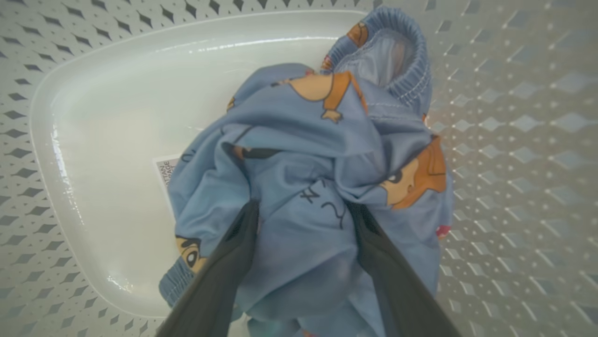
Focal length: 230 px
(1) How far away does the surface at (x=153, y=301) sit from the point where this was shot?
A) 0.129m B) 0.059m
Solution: A)
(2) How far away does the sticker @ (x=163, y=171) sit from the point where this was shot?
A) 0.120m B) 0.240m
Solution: A)
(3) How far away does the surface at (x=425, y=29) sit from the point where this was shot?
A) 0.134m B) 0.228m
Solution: A)
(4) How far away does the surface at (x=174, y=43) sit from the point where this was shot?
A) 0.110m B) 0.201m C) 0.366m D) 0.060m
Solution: A)
